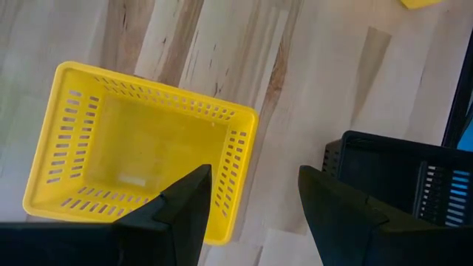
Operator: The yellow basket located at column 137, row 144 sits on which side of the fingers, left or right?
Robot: My answer: left.
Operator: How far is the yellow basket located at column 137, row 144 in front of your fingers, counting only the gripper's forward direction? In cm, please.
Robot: The yellow basket located at column 137, row 144 is 11.9 cm ahead.
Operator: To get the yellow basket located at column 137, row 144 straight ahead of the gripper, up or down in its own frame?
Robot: It's down.
